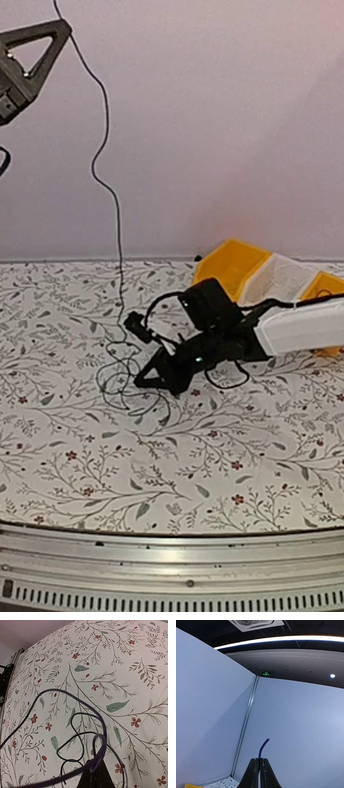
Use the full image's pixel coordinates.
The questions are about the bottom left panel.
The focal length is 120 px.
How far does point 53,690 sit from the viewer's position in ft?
0.766

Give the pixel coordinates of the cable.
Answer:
(100, 738)

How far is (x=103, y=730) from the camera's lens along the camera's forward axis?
15.7 centimetres

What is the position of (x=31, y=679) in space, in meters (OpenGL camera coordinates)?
(-0.139, 0.063, -0.291)

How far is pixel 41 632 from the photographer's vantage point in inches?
17.47

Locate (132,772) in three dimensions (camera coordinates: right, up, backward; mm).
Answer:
(56, -82, -117)

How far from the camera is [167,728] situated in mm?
121

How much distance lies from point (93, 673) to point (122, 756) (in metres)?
0.147

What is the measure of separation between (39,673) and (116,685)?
20.2cm

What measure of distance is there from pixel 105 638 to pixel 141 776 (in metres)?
0.275

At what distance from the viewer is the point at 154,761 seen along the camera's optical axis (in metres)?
0.112

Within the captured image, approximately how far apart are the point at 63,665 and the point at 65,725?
0.143m

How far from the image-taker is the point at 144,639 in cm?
20.0

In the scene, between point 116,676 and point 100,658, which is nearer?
point 116,676

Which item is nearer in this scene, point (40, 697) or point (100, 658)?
point (100, 658)

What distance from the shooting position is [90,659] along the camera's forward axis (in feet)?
0.755

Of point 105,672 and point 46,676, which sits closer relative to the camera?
point 105,672

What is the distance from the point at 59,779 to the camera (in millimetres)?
149
